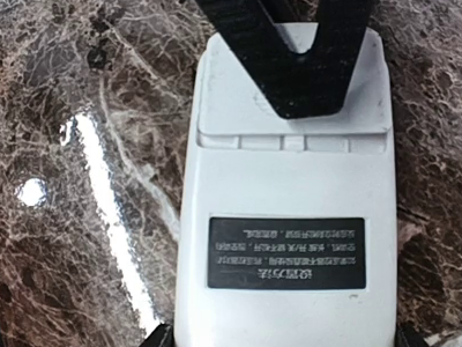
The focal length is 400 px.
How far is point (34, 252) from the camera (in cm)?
10.4
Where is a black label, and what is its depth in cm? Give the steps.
Location: (262, 255)
Edges: (208, 253), (364, 254)
Apparent size = √((364 − 208)² + (254 − 253)²) = 156 px
Physical size ≈ 3.6 cm
Depth = focal length × physical size / apparent size = 400 × 3.6 / 156 = 9.2 cm
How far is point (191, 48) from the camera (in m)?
0.13
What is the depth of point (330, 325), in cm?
8.3
